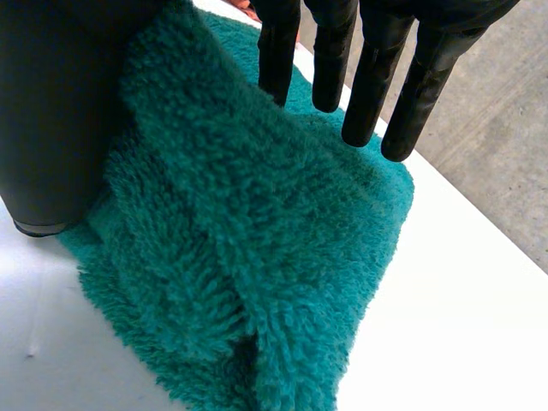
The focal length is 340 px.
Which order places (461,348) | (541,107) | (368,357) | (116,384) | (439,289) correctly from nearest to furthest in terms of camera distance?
(116,384)
(368,357)
(461,348)
(439,289)
(541,107)

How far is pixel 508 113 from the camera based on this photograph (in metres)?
0.531

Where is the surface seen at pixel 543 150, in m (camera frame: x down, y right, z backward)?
(-0.079, 0.409, -0.501)

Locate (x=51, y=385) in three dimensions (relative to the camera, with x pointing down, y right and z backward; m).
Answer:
(0.041, -0.049, -0.075)

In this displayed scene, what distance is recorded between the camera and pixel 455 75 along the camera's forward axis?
0.585m

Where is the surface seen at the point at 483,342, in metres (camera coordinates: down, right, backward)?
(0.086, 0.130, -0.205)

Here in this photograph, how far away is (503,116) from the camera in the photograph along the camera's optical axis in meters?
0.536

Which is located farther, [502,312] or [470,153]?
[470,153]

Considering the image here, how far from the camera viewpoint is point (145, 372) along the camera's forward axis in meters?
0.087

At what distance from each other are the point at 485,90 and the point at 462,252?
375 mm

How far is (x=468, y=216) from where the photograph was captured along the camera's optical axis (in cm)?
46.2

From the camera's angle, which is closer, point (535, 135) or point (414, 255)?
point (414, 255)

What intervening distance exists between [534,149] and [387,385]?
0.539 meters

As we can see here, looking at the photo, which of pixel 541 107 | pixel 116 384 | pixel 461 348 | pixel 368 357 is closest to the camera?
pixel 116 384

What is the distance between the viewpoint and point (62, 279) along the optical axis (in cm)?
9.2

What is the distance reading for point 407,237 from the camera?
26.0 centimetres

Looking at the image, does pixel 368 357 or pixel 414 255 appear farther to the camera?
pixel 414 255

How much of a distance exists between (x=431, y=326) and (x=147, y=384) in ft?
0.517

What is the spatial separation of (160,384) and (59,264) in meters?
0.044

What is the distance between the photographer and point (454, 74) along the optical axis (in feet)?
1.922

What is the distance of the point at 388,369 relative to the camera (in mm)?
140

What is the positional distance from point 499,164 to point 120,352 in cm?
61.6

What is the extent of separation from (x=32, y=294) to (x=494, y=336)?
0.844 feet
